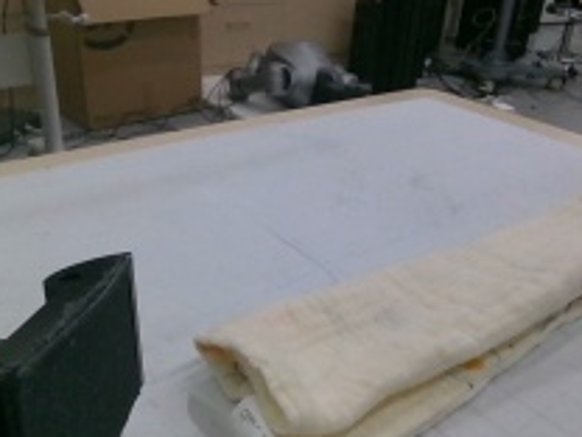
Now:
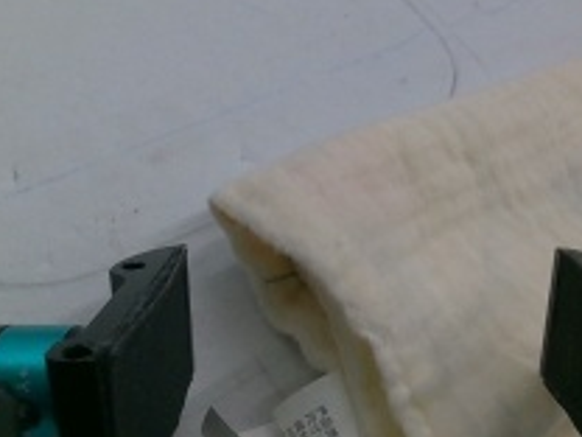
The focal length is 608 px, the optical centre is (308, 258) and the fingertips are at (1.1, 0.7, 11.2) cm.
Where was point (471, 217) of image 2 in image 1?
[328, 337]
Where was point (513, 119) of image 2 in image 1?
[351, 292]
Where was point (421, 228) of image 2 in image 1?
[301, 342]
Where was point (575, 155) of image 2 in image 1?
[387, 304]
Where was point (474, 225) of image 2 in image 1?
[330, 340]
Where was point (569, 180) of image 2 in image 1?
[384, 315]
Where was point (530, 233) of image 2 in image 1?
[361, 341]
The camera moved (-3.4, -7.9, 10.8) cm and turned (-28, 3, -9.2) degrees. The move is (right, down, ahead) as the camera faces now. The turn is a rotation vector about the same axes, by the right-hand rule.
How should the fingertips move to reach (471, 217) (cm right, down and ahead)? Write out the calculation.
In image 1: (328, 337)
Lens distortion: small
With the camera's turn undone = (328, 337) rotated by (28, -3, 9.2) degrees = (307, 31)
Shift in y = 31 - 217 = -186 px
Pixels from centre = 31 - 258 = -227 px
Depth = (focal length * move down - pixels from centre * move ahead) / shift = (608 * (-7.9) - (-227) * 10.8) / (-186) = (-4803.2 - (-2451.6)) / (-186) = -2351.6 / (-186) = 12.6 cm
Right of the camera = (x - centre x) * depth / focal length = (471 - 308) * 12.6 / 608 = 3.4 cm
Down from the camera = (y - centre y) * depth / focal length = (217 - 258) * 12.6 / 608 = -0.8 cm
From the fingertips = (right, down, depth) - fingertips = (3.4, -0.8, 12.6) - (1.1, 0.7, 11.2) = (2.3, -1.5, 1.4) cm
Would closing now pinch that exact spot? no
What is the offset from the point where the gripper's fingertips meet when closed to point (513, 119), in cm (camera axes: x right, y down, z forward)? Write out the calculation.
In image 1: (351, 292)
Lens distortion: small
With the camera's turn undone = (351, 292) rotated by (28, -3, 9.2) degrees = (340, -16)
Shift in x = 340 - 513 = -173 px
Pixels from centre = 340 - 308 = 32 px
Depth = (focal length * move right - pixels from centre * move ahead) / shift = (608 * (-3.4) - 32 * 10.8) / (-173) = (-2067.2 - 345.6) / (-173) = -2412.8 / (-173) = 13.9 cm
Right of the camera = (x - centre x) * depth / focal length = (513 - 308) * 13.9 / 608 = 4.7 cm
Down from the camera = (y - centre y) * depth / focal length = (119 - 258) * 13.9 / 608 = -3.2 cm
From the fingertips = (right, down, depth) - fingertips = (4.7, -3.2, 13.9) - (1.1, 0.7, 11.2) = (3.6, -3.9, 2.7) cm
Would closing now pinch that exact spot? no
